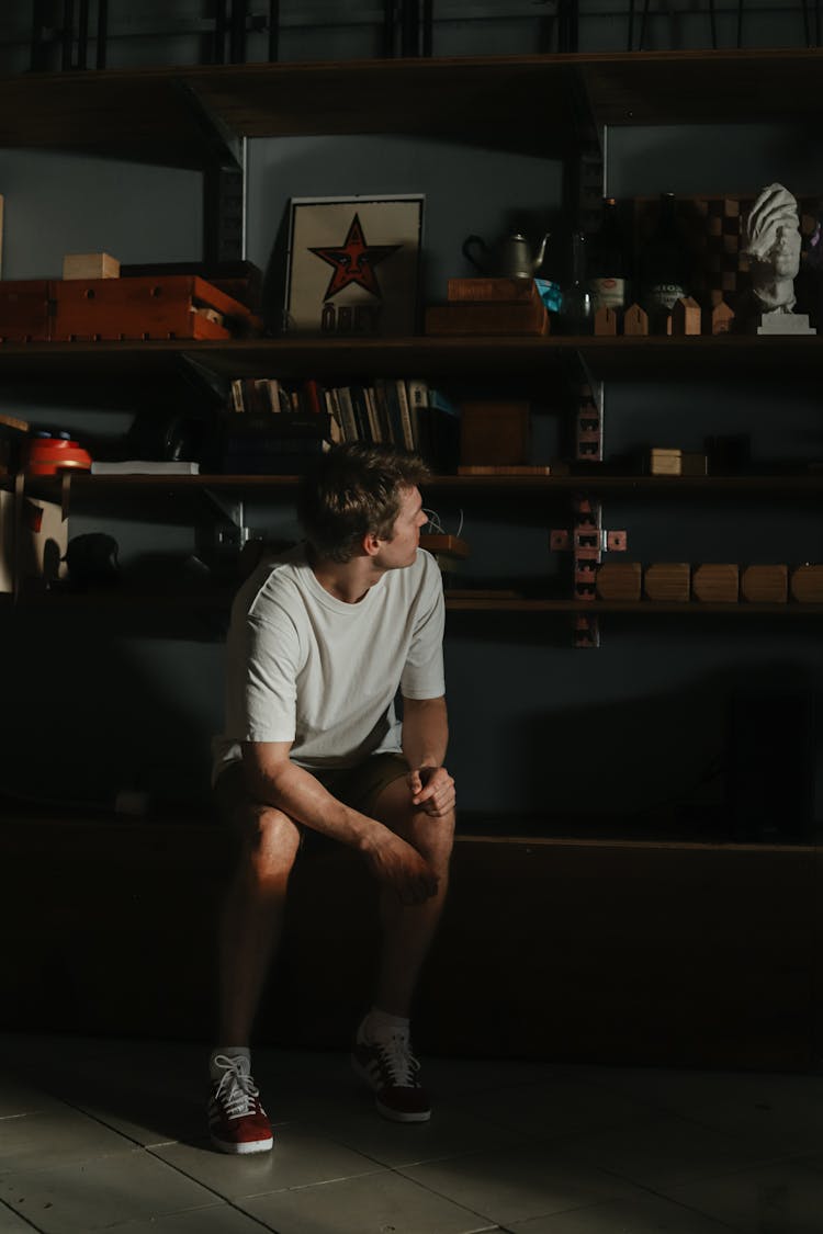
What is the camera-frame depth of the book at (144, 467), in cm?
324.8
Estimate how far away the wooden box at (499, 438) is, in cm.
318.8
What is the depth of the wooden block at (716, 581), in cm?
308.8
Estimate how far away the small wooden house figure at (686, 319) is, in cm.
304.1
